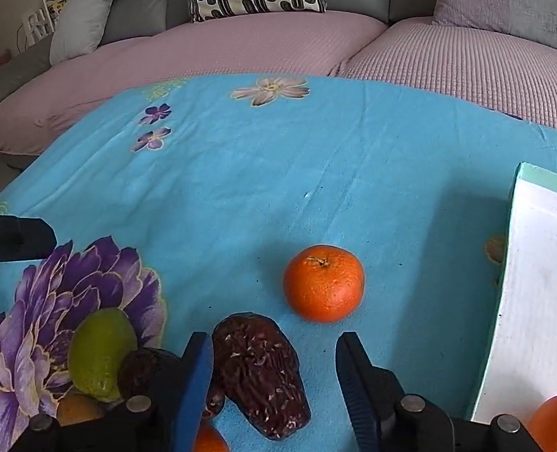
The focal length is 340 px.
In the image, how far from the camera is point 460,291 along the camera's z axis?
15.7cm

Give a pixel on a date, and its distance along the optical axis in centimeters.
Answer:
(262, 374), 11.9 centimeters

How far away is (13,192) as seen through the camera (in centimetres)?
30.1

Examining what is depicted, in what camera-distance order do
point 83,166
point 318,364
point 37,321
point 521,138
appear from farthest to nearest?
1. point 83,166
2. point 521,138
3. point 37,321
4. point 318,364

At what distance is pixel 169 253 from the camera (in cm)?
20.7

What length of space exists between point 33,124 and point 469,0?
120.2 centimetres

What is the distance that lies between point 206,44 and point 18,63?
1.415 metres

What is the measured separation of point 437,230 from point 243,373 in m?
0.141

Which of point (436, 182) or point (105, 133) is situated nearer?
point (436, 182)

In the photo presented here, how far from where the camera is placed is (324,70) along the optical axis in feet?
1.565

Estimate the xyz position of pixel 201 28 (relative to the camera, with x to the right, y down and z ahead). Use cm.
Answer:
(-18.6, -49.7, 71.5)

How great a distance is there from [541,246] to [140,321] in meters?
0.248

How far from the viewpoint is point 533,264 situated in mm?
155

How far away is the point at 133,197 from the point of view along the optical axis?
0.841 feet

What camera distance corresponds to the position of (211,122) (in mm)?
320

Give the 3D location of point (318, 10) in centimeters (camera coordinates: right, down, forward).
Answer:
(10.0, -53.2, 69.3)

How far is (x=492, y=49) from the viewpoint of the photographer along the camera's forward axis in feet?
1.343
